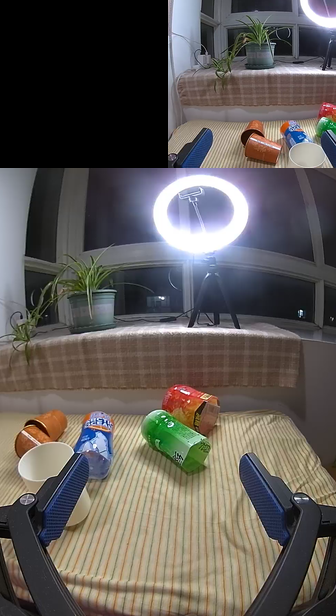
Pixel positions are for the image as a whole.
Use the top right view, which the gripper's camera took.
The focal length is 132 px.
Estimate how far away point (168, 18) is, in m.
0.378
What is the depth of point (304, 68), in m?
0.580
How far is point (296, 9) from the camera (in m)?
1.032
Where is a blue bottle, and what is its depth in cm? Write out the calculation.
Position in the image: (296, 134)
Edge pixels: (285, 139), (303, 130)
Span in the image = sqrt((303 - 285)**2 + (139 - 130)**2) = 20 px
Actual span ~ 5.7 cm
Depth = focal length * actual span / span in the image = 132 * 5.7 / 20 = 37.6 cm
